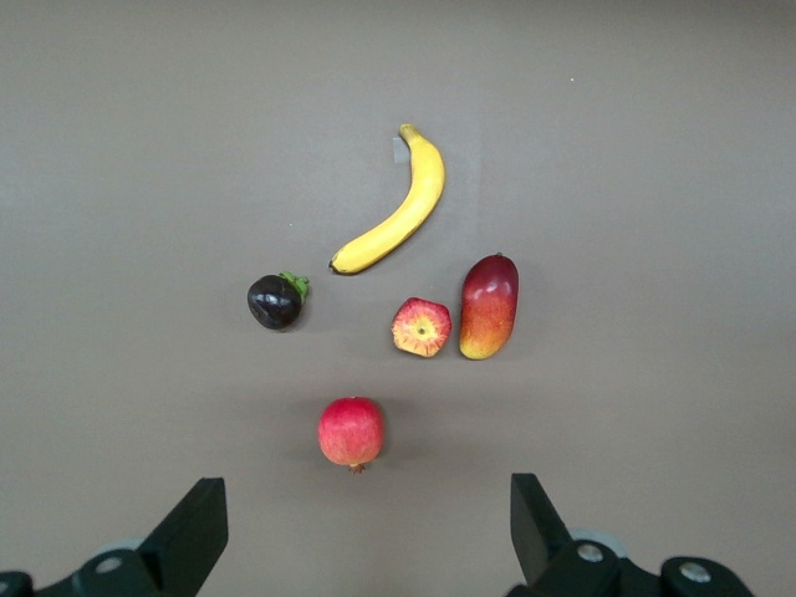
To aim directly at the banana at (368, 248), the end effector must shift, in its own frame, up.
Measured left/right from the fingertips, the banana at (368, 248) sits 2.8 cm left.
